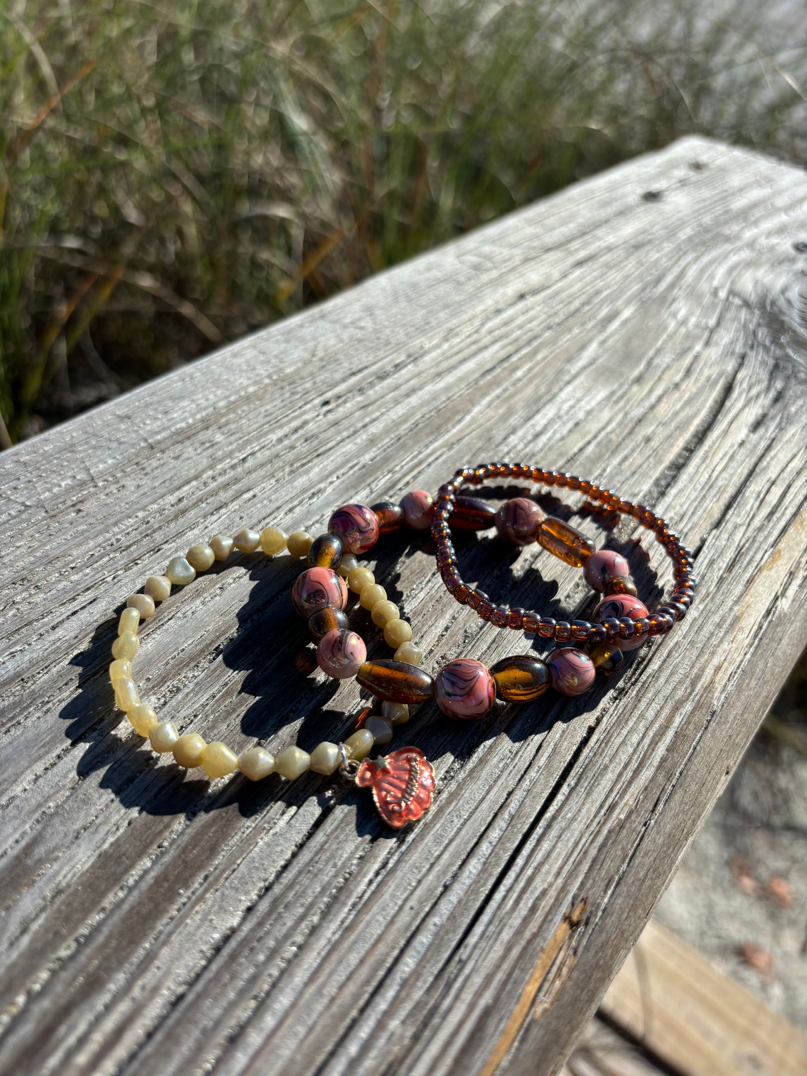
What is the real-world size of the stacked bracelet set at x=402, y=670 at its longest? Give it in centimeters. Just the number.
13
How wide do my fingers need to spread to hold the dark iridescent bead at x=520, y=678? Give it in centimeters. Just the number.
1
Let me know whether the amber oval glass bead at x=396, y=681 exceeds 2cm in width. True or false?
false
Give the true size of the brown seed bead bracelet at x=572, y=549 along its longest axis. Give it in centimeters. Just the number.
6
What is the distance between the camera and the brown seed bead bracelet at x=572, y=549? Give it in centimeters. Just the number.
31
